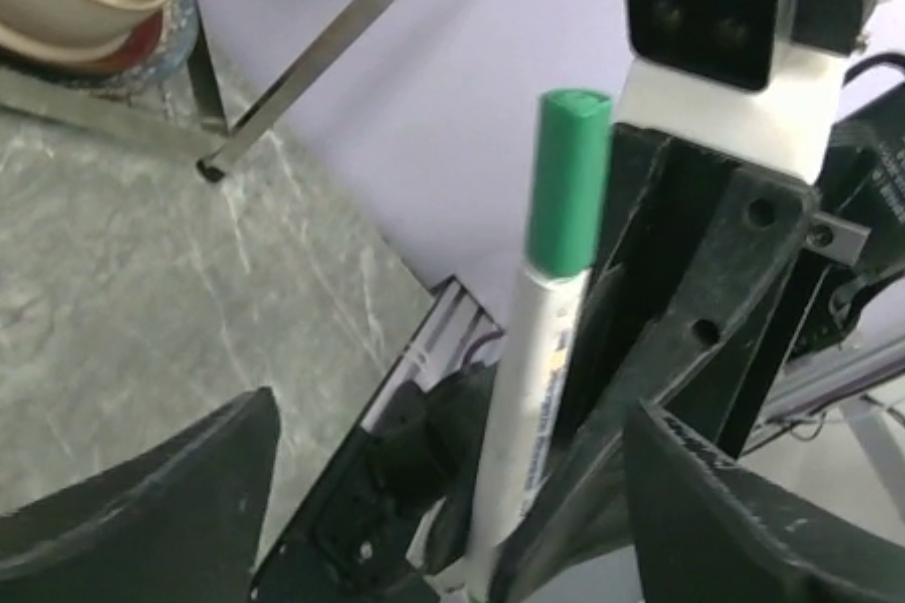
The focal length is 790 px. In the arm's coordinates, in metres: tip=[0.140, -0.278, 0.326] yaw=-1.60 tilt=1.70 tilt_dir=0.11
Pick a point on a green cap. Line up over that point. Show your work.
Green cap: at (572, 149)
Where the gripper would land: (450, 414)
Error right in the image ≈ -0.023 m (as if seen from straight overhead; perspective puts the point's pixel right of the landing spot)
Error up in the image ≈ 0.009 m
Image right, in the arm's axes = (cos(yaw), sin(yaw)) = (cos(-1.60), sin(-1.60)) = (-0.029, -1.000)
Image up, in the arm's axes = (-sin(yaw), cos(yaw)) = (1.000, -0.029)
Move = error right · image right + error up · image up = -0.023 · (-0.029, -1.000) + 0.009 · (1.000, -0.029) = (0.010, 0.023) m
Target = tip + move = (0.140, -0.278) + (0.010, 0.023) = (0.150, -0.255) m
Distance to move = √(0.010² + 0.023²) = 0.025 m
Lined up before moving (within 0.02 m)? 0.025 ≥ 0.02, so no
